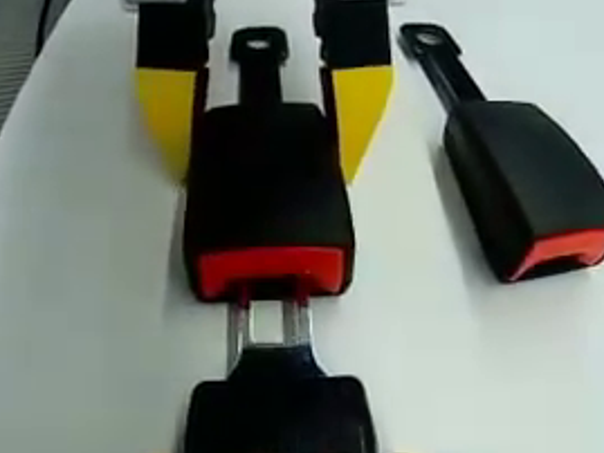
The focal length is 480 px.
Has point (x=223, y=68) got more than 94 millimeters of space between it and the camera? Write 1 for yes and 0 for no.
1

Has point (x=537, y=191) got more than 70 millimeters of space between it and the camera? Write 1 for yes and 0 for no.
1

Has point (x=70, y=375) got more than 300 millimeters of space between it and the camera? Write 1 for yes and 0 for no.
0

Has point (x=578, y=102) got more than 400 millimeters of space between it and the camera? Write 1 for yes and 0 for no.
0

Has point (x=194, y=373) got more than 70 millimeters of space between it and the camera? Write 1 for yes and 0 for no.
1

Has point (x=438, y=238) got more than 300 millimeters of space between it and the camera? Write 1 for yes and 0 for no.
0

